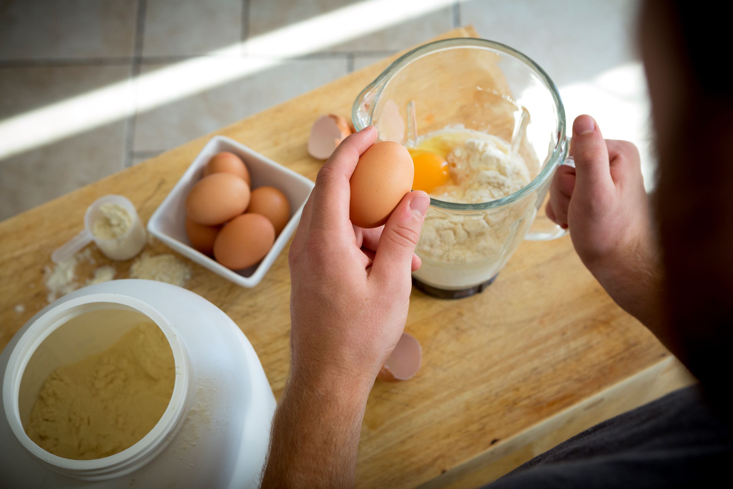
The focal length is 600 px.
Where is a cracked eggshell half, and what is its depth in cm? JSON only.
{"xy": [402, 360], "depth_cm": 48.4}
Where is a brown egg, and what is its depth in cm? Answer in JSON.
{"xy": [380, 183], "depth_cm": 38.0}
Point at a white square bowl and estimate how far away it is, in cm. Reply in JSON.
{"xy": [260, 177], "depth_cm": 54.5}
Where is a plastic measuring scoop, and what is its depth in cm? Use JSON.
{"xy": [105, 246], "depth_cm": 51.0}
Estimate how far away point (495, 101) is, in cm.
50.8
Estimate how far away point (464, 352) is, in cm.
49.8
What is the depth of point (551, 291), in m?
0.52
